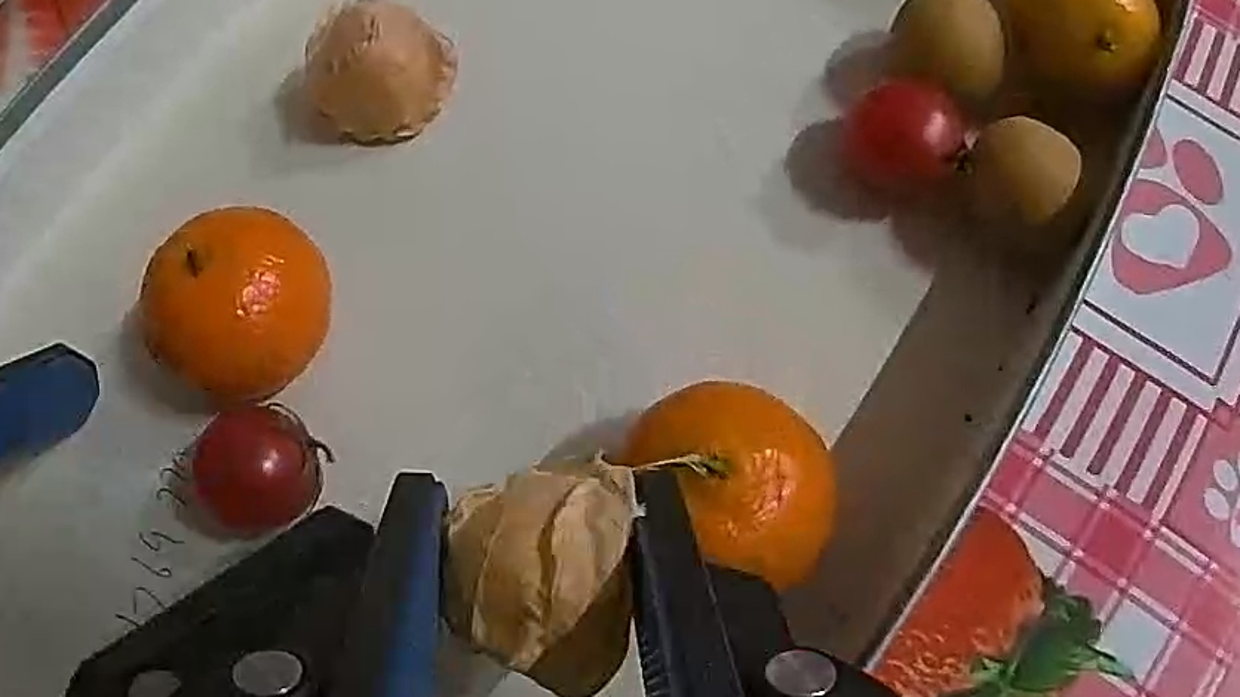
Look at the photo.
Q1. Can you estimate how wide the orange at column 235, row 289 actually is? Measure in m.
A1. 0.035 m

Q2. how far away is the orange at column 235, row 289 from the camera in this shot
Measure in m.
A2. 0.156 m

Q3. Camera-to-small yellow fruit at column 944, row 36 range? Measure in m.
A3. 0.162 m

